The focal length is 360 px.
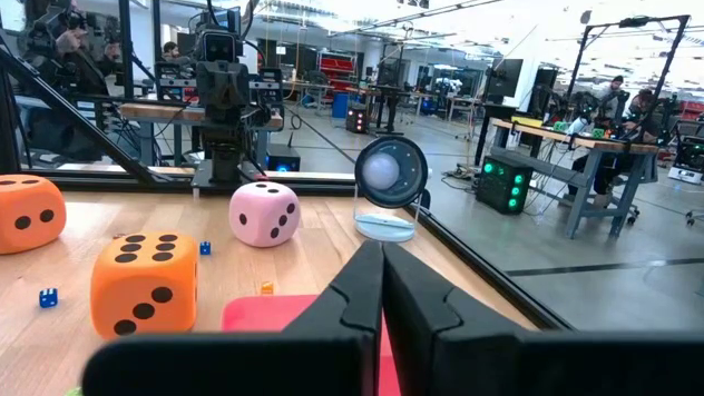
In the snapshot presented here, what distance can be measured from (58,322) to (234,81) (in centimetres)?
35.5

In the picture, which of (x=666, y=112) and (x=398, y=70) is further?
(x=398, y=70)

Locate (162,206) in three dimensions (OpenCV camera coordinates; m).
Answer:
(-0.341, 0.015, 0.646)

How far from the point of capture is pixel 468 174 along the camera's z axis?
4355mm

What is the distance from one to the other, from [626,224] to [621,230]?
29.6cm

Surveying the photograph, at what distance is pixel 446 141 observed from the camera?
17.186ft

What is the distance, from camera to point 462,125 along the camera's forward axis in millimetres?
5510

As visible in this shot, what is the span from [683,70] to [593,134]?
7.469 feet

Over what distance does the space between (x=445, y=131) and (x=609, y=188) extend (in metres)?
2.547

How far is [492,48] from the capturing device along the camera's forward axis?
5296mm

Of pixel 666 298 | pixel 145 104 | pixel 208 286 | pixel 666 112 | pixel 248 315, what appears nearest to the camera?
pixel 248 315

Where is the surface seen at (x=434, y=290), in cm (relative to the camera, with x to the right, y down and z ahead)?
(1.7, 1.9, 7.3)

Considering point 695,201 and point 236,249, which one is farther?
point 695,201

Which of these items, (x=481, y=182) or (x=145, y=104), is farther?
(x=481, y=182)

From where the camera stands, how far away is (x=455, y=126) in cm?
547.2

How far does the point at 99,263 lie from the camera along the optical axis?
1.015 ft

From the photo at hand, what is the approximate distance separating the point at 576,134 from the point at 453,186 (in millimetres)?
1488

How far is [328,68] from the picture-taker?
5.338m

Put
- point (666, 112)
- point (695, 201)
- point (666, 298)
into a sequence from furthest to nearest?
point (695, 201) → point (666, 112) → point (666, 298)

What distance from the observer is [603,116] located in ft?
9.687

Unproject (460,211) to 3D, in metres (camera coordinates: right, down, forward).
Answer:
(0.999, 0.127, 3.348)

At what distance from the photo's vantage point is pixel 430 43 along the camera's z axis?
5.344 m

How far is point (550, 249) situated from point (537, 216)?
2.658ft
